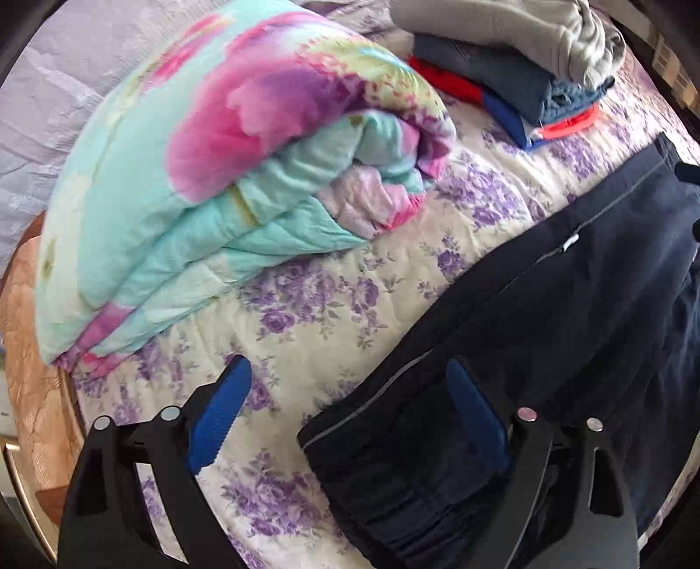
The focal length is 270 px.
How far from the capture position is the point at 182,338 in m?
0.175

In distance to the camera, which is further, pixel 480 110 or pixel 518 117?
pixel 480 110

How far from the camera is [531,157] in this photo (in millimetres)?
185

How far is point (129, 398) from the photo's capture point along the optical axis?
17.0 centimetres

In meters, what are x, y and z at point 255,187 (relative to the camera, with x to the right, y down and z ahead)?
(-0.050, -0.054, 0.135)

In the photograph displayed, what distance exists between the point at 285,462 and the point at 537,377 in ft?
0.505

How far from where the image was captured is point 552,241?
0.146 meters

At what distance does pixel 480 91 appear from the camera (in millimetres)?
189

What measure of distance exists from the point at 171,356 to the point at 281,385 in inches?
3.87

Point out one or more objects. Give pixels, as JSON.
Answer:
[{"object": "folded floral quilt", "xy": [228, 175]}]

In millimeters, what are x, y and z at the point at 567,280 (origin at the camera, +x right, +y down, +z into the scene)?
(141, -5, 131)

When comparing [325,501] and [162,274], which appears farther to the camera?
[162,274]

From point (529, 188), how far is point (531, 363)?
14.4cm

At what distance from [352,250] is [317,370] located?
7.8 cm

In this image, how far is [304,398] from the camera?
15.0cm

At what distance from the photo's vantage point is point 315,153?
125 mm

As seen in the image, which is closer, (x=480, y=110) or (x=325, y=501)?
(x=325, y=501)

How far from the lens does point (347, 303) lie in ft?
0.538
